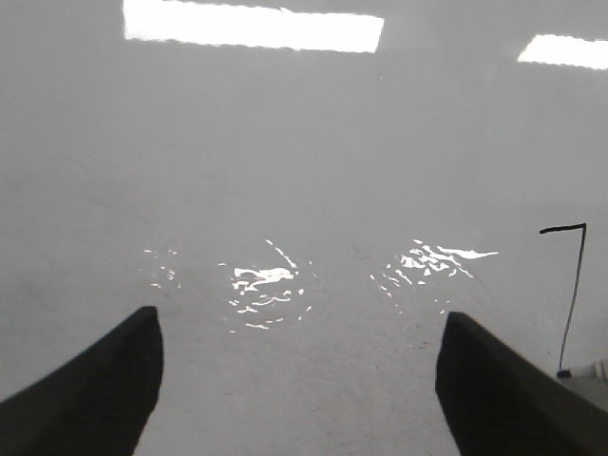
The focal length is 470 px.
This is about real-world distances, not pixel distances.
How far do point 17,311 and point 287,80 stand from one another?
169mm

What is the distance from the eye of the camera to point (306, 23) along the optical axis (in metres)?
0.260

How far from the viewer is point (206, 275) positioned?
23.3 cm

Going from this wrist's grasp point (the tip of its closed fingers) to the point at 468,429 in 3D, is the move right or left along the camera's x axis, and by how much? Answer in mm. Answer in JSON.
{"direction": "right", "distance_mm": 35}

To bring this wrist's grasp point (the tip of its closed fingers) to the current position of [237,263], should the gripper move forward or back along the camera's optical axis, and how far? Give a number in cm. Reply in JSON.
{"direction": "forward", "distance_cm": 12.2}

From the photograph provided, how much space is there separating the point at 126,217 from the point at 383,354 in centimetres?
15.6

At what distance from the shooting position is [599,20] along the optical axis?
1.082 ft

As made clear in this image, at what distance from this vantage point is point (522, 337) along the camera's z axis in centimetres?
29.7

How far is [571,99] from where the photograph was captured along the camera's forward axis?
1.047ft

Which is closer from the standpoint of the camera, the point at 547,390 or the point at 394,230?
the point at 547,390

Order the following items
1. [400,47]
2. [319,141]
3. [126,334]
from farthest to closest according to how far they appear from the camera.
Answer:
[400,47] → [319,141] → [126,334]

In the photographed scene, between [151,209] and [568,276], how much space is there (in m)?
0.266

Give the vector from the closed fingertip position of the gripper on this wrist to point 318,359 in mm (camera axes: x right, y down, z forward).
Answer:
(8, 47, 135)

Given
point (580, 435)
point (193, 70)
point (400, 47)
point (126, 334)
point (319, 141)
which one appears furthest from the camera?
point (400, 47)

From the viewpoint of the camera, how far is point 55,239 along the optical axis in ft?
0.691

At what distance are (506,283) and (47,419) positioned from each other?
282 millimetres

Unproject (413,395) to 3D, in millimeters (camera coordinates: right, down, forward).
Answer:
(62, 107, 270)

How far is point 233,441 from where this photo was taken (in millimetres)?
234

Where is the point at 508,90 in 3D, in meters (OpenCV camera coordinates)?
(0.131, -0.076, 0.303)

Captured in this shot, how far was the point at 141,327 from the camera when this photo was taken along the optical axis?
9.8 centimetres

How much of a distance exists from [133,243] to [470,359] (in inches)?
6.70

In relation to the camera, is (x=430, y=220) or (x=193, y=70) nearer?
(x=193, y=70)

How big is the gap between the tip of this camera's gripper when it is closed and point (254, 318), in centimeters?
12.8

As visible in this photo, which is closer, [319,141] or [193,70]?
[193,70]

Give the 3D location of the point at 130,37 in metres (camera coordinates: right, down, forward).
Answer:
(-0.084, -0.083, 0.228)

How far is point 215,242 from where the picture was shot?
0.235 meters

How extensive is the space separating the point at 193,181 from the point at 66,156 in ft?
0.187
